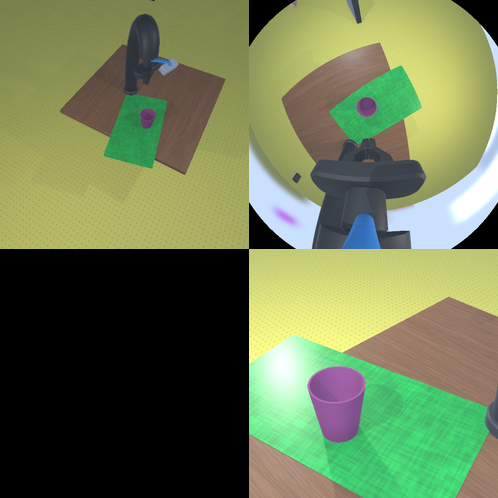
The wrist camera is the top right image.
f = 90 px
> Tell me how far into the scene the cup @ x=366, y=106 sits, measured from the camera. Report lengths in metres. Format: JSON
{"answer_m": 0.442}
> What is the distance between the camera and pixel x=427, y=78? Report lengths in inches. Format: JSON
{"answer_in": 36.6}
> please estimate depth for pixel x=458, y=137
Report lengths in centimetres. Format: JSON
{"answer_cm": 130.5}
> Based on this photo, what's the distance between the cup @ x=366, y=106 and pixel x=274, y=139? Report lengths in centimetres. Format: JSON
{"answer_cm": 257.6}
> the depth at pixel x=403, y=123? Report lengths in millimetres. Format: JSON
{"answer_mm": 485}
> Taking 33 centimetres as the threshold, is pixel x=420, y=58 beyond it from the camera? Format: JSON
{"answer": true}
